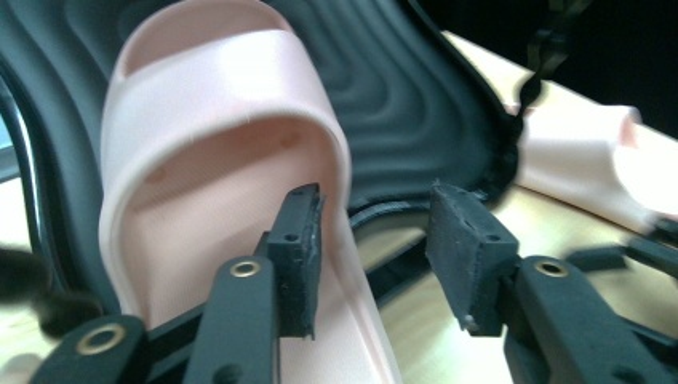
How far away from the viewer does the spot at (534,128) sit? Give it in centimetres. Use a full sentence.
From the viewpoint of this photo, the spot at (534,128) is 32.2 cm away.
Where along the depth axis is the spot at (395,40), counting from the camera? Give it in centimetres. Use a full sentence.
The spot at (395,40) lies at roughly 25.9 cm from the camera.
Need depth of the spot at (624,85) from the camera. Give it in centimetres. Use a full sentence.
Along the camera's viewing axis, the spot at (624,85) is 78.6 cm out.
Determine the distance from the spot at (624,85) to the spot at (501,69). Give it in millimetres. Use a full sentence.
The distance of the spot at (624,85) from the spot at (501,69) is about 513 mm.
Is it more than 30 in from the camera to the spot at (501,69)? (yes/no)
No
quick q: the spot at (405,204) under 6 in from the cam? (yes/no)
No
